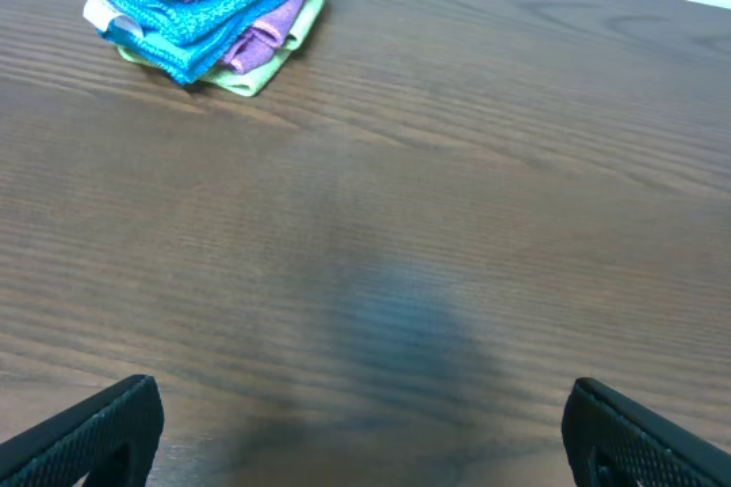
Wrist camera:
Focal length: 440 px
Input: To widen the gripper's gap from the blue cloth at (186, 58), is a move to the left or to the right needed?
(1) right (2) left
Output: 1
Input: Can you tell if your hand is to the left of the purple cloth at (249, 54)?
(1) No (2) Yes
Output: 1
Input: Relative to the gripper, is the green cloth at (245, 83) on the right?
(1) No (2) Yes
Output: 1
